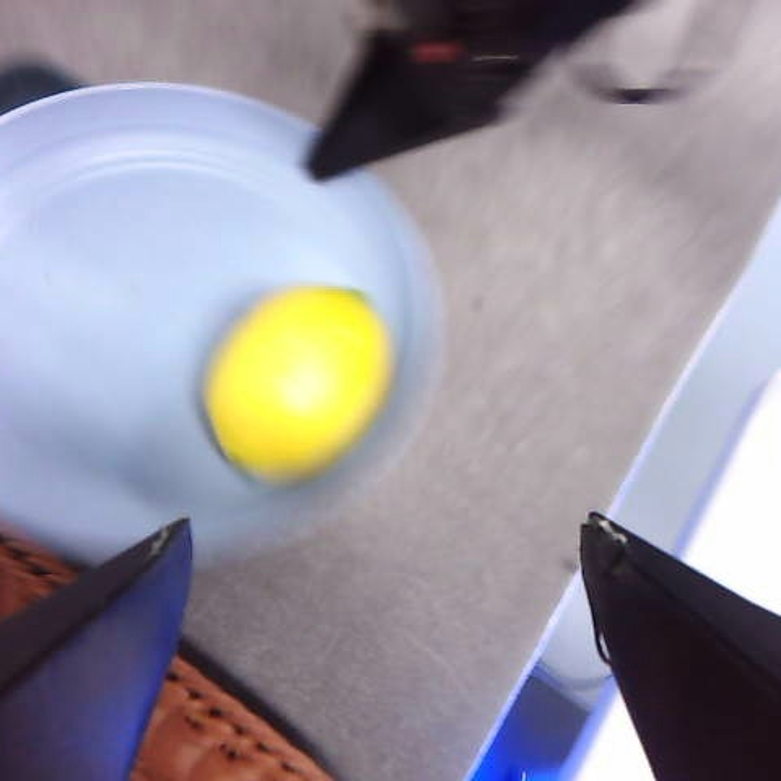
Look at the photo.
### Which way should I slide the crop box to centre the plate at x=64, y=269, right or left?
left

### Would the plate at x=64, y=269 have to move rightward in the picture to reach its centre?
yes

